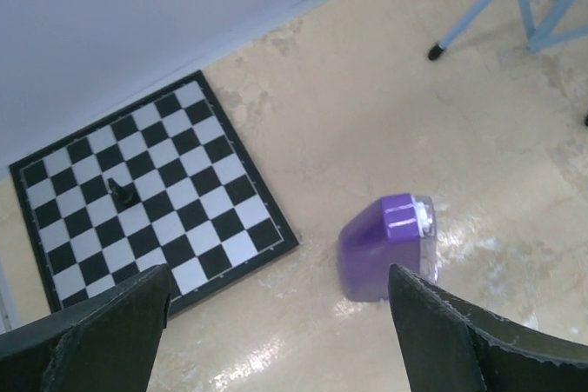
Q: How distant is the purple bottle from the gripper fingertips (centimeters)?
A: Around 15.6 cm to the purple bottle.
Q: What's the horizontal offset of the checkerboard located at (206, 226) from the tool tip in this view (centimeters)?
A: About 11.1 cm left.
